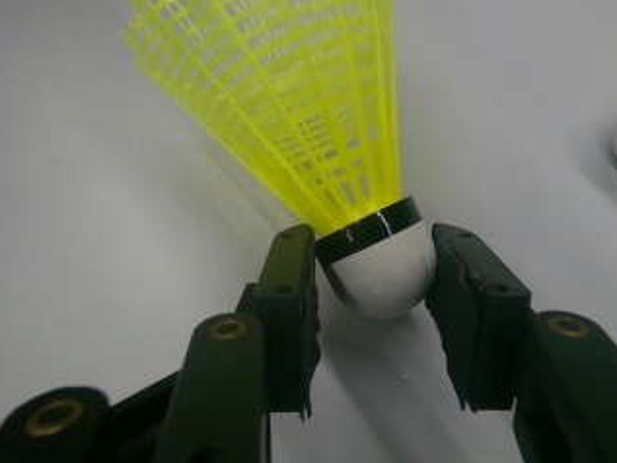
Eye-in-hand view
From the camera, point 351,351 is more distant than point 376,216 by 39 mm.
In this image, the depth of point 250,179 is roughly 133 mm.
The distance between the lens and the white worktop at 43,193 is 133 mm.
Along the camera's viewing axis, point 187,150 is 137 mm out.
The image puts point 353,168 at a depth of 76 mm.
